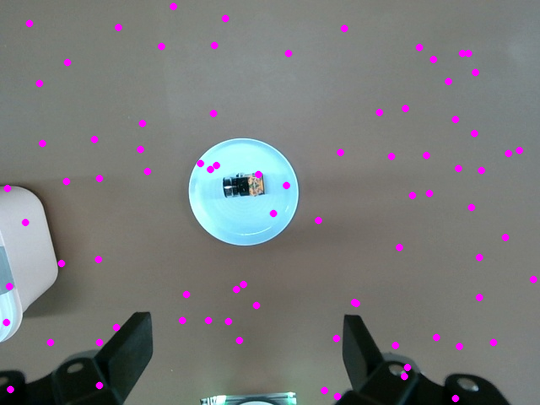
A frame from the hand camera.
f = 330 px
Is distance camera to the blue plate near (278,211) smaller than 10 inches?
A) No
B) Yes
A
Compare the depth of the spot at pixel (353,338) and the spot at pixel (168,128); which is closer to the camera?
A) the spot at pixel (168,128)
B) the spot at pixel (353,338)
B
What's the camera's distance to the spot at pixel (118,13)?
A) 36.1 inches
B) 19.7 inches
B
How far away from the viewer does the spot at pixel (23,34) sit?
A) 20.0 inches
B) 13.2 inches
A
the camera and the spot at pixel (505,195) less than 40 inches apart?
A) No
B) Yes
B
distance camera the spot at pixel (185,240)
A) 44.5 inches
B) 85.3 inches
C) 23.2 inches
C
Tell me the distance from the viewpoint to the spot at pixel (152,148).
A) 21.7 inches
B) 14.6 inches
A
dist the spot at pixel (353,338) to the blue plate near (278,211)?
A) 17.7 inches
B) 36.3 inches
A
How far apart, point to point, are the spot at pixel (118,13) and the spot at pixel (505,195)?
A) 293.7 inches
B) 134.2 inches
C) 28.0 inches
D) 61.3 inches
C
